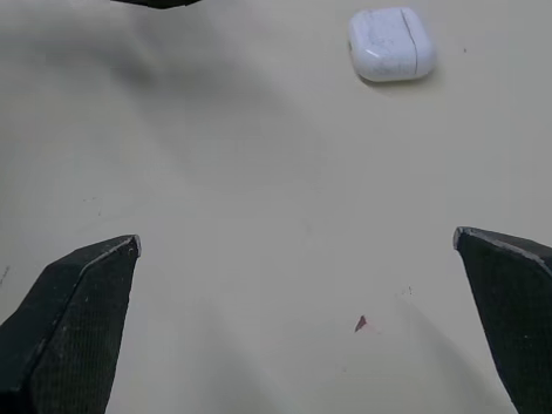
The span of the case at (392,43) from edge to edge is 46mm.
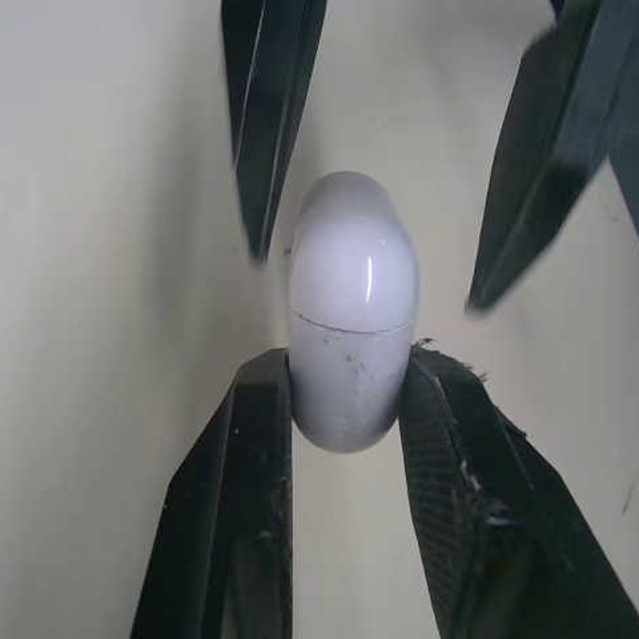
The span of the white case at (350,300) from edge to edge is 19mm.
